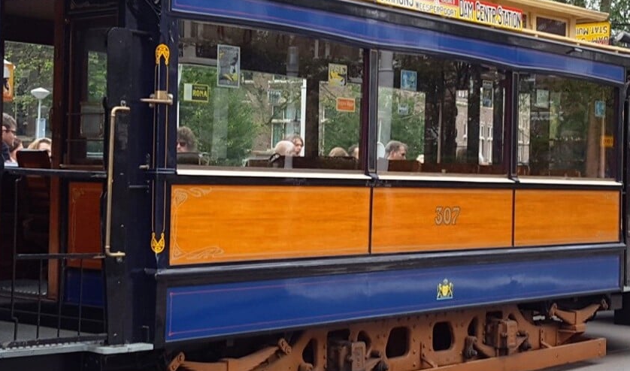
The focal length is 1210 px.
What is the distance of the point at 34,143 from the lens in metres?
7.96

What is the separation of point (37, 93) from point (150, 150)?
116 cm

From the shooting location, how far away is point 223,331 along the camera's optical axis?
7616mm

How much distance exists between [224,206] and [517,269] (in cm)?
380

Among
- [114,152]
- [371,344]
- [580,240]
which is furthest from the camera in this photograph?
[580,240]

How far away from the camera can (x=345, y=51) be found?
8556 mm

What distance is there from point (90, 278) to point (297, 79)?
1923 millimetres

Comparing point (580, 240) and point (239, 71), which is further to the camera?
point (580, 240)

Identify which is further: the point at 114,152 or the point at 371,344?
the point at 371,344

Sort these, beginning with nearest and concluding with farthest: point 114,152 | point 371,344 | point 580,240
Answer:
point 114,152 → point 371,344 → point 580,240

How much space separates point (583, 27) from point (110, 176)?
253 inches

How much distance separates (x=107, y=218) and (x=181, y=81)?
957 mm

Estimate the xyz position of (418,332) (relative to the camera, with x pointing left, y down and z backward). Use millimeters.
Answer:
(-821, 1168, -9760)

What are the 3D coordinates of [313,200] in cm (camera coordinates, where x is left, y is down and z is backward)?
(1, 10, -828)

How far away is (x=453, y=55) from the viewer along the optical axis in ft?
31.6

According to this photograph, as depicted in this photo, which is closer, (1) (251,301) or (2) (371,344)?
(1) (251,301)

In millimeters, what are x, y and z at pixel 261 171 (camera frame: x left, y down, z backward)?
(349, -91, -7844)

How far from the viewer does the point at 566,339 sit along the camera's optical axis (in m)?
11.9

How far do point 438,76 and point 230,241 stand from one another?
2.64m

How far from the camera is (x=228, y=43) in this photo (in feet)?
25.1

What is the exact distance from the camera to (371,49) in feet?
28.7

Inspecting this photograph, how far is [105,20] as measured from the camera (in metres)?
7.67

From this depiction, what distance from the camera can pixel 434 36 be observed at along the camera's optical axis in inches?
371
